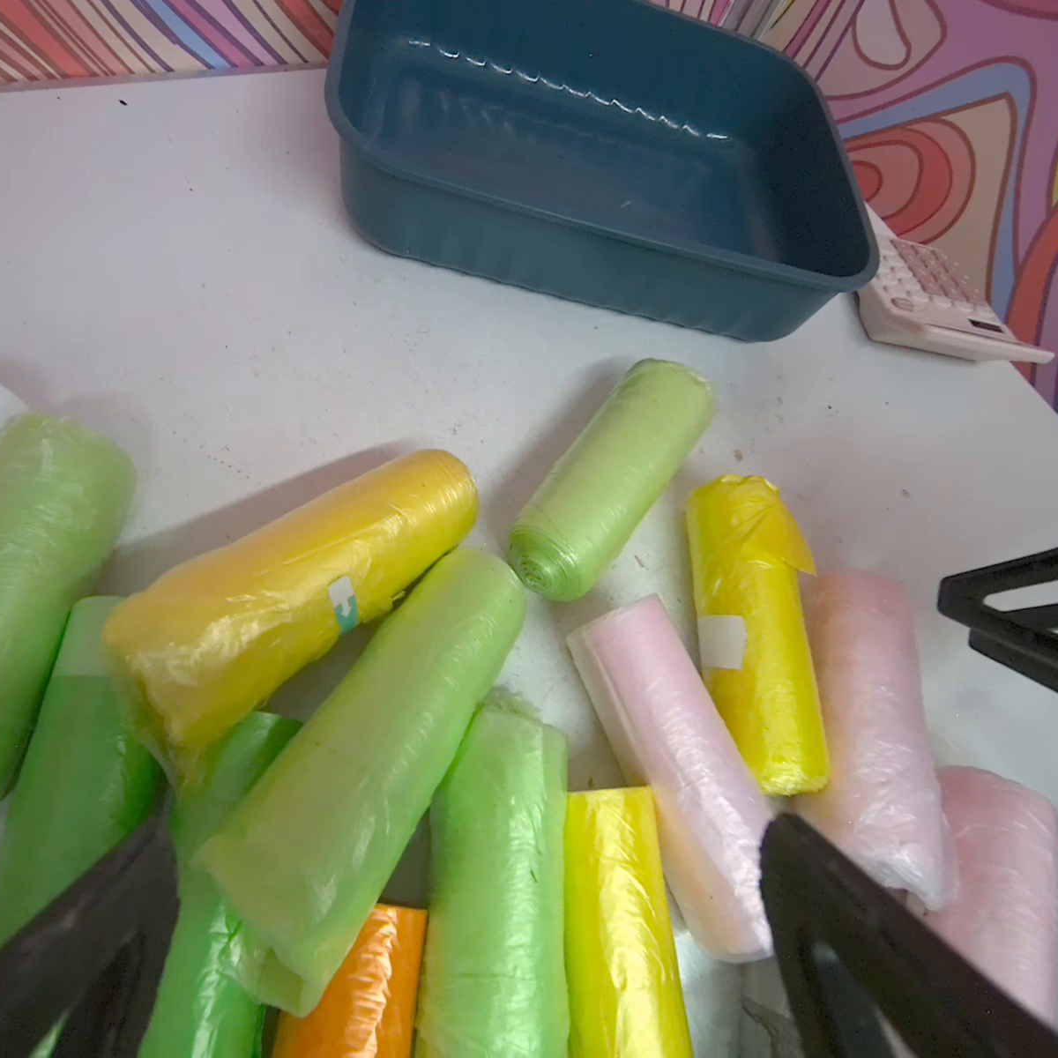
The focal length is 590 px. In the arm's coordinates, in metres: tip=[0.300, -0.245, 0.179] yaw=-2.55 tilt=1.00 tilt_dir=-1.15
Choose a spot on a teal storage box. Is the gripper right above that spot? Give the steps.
Teal storage box: at (601, 240)
Where the gripper would land: (377, 862)
Gap right in the picture ≈ 0.107 m
Gap up in the picture ≈ 0.294 m
Picture right, in the arm's axes = (cos(yaw), sin(yaw)) = (cos(-2.55), sin(-2.55)) = (-0.830, -0.558)
Picture up, in the arm's axes = (-sin(yaw), cos(yaw)) = (0.558, -0.830)
Move = gap right · picture right + gap up · picture up = 0.107 · (-0.830, -0.558) + 0.294 · (0.558, -0.830) = (0.075, -0.304) m
Target = tip + move = (0.300, -0.245) + (0.075, -0.304) = (0.375, -0.549) m
Distance to move = √(0.075² + (-0.304)²) = 0.313 m
Lined up (within 0.02 m)? 0.313 ≥ 0.02, so no
